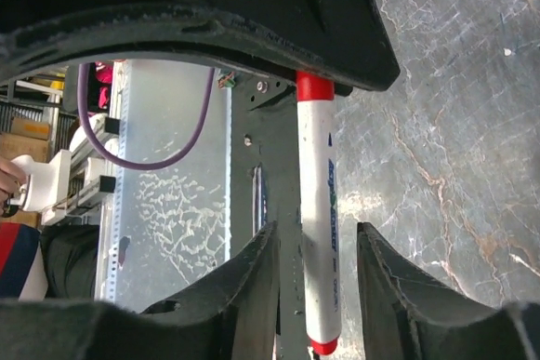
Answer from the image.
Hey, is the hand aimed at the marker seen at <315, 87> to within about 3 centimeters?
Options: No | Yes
No

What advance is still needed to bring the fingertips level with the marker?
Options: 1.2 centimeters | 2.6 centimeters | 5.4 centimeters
2.6 centimeters

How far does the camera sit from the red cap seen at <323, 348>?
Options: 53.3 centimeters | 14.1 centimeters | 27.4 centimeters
14.1 centimeters

